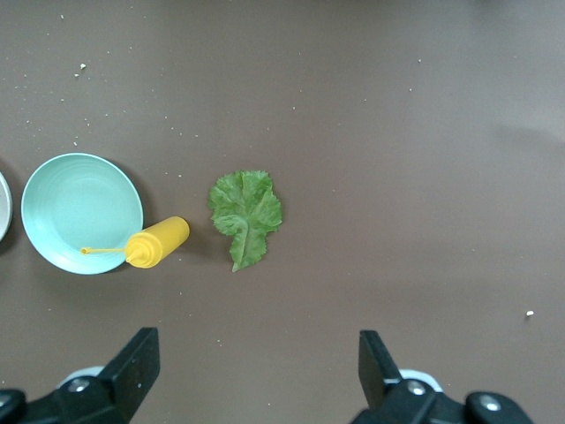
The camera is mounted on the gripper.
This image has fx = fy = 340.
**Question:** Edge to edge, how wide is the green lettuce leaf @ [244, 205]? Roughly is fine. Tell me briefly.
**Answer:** In reality, the green lettuce leaf @ [244, 205] is 11 centimeters wide.

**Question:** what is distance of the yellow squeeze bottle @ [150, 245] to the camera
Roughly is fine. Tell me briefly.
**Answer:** In this image, the depth of the yellow squeeze bottle @ [150, 245] is roughly 43 centimeters.

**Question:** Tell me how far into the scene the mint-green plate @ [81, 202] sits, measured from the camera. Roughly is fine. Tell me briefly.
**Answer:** In this image, the depth of the mint-green plate @ [81, 202] is roughly 57 centimeters.

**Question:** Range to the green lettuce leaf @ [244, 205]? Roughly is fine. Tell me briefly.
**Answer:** The estimated depth of the green lettuce leaf @ [244, 205] from the camera is 56 centimeters.

